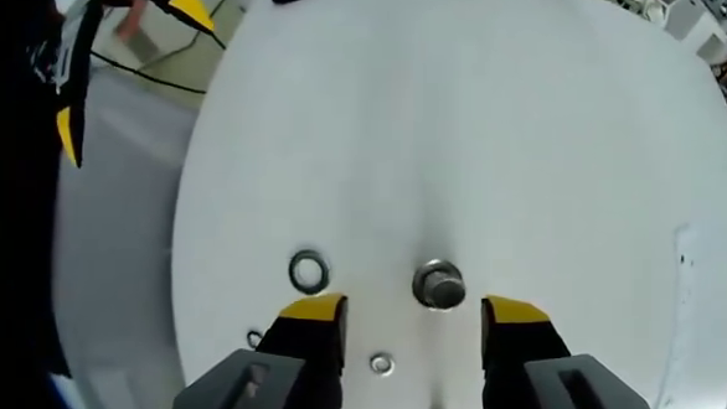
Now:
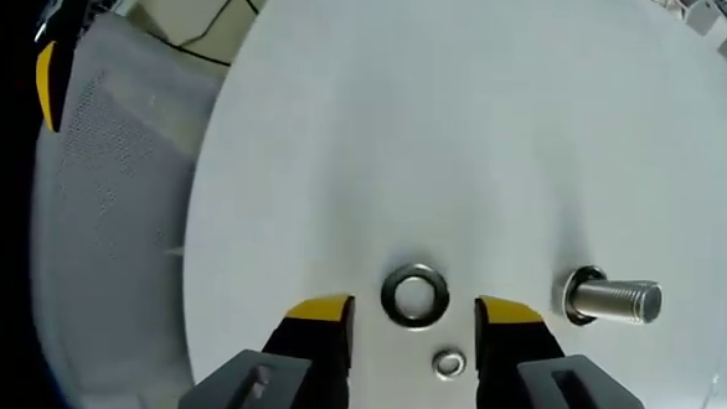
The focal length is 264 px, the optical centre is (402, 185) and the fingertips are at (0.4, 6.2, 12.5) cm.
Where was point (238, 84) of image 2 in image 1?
[213, 113]
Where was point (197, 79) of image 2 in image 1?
[176, 113]
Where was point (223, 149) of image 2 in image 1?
[201, 170]
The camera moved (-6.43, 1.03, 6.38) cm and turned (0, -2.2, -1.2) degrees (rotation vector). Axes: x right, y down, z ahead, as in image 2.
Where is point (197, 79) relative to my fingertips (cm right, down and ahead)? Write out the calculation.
In image 1: (176, 113)
Lens distortion: too large to triangulate
Depth ≈ 17.0 cm
Right of the camera ≈ -18.4 cm
Down from the camera ≈ -9.5 cm
From the fingertips = (right, down, depth) − fingertips = (-18.4, -9.5, 17.0) − (0.4, 6.2, 12.5) = (-18.8, -15.7, 4.5) cm
Between the fingers? no
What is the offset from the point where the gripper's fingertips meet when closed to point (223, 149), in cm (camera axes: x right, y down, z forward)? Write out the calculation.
In image 1: (201, 170)
Lens distortion: too large to triangulate
Depth ≈ 16.2 cm
Right of the camera ≈ -13.2 cm
Down from the camera ≈ -2.7 cm
From the fingertips = (right, down, depth) − fingertips = (-13.2, -2.7, 16.2) − (0.4, 6.2, 12.5) = (-13.6, -8.9, 3.7) cm
Between the fingers? no
